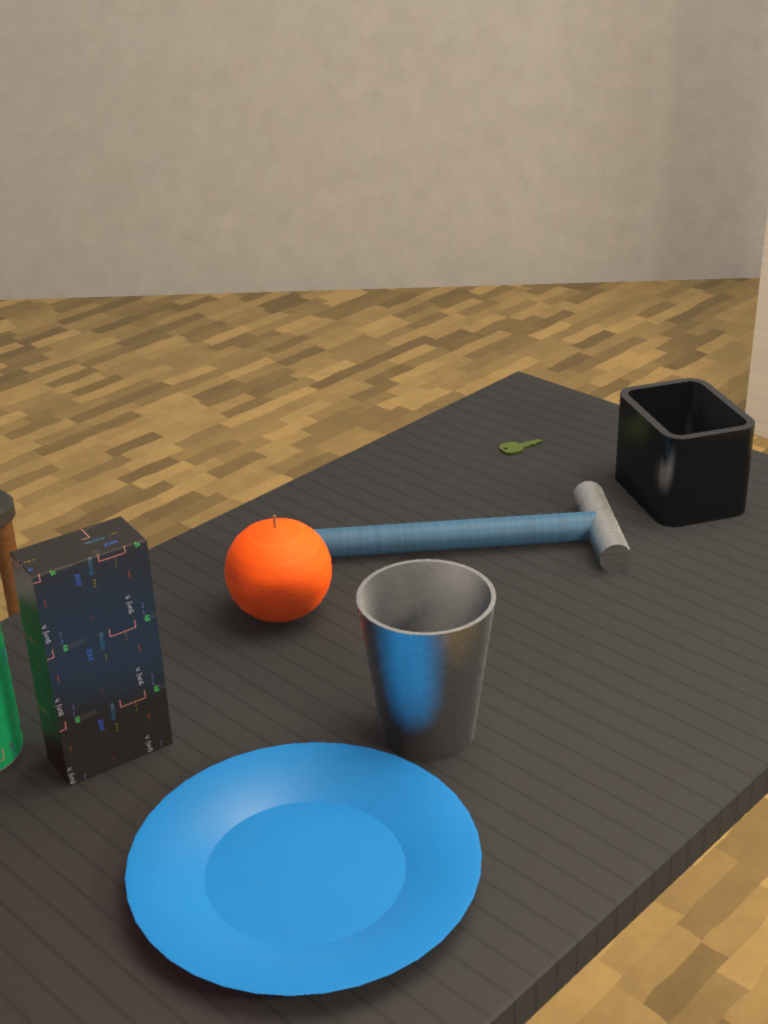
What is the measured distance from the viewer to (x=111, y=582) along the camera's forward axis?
2.870 feet

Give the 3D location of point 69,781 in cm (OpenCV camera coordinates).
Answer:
(-20.9, 17.9, 91.9)

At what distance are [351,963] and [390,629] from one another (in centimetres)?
20.7

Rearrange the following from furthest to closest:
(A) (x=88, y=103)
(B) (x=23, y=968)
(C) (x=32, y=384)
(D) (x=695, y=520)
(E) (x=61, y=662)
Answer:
1. (A) (x=88, y=103)
2. (C) (x=32, y=384)
3. (D) (x=695, y=520)
4. (E) (x=61, y=662)
5. (B) (x=23, y=968)

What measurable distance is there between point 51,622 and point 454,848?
28.5 cm

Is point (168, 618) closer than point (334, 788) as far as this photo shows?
No

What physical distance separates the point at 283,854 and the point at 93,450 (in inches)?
89.57

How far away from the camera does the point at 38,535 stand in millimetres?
2709

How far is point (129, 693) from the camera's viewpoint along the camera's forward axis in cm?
91.8

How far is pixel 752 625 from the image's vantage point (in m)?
1.064

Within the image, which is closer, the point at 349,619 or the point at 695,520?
the point at 349,619

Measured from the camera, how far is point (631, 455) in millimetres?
1233

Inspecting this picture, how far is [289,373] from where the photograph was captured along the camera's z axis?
3.366 metres

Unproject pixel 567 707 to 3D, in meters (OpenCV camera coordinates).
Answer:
(0.130, 0.139, 0.981)

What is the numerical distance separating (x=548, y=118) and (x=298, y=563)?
2.850 meters

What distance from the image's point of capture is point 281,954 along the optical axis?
77.9 centimetres

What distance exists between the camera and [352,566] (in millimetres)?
1156
